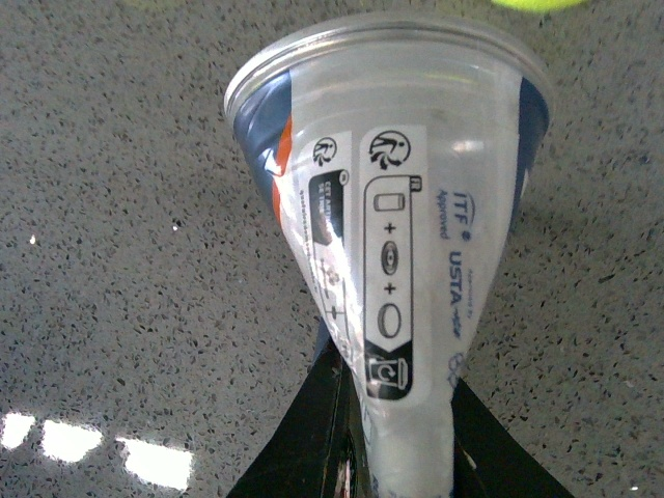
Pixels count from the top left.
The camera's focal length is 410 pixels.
(1) Say which is more distant from the camera: pixel (2,380) or pixel (304,243).
Solution: Pixel (2,380).
(2) Depth of pixel (644,283) from the viewer? In metres, please.
Solution: 0.149 meters.
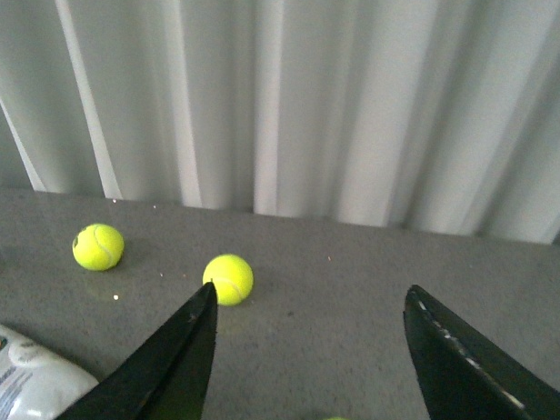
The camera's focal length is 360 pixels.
(3) Say which is more distant from the camera: pixel (354,373) or pixel (504,55).
Solution: Pixel (504,55).
(4) Depth of pixel (383,104) from the viewer? In metres, please.
Solution: 0.562 meters.
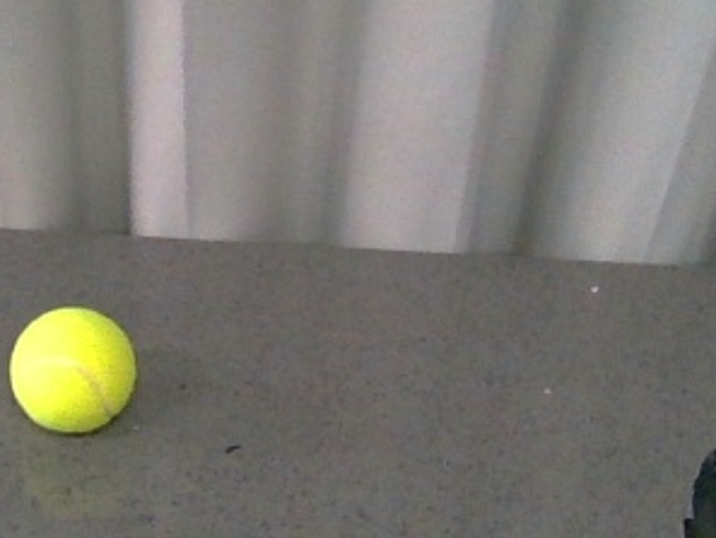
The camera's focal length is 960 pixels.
(5) Depth of pixel (693,75) from the viewer? In metres, please.
Solution: 0.681 meters.
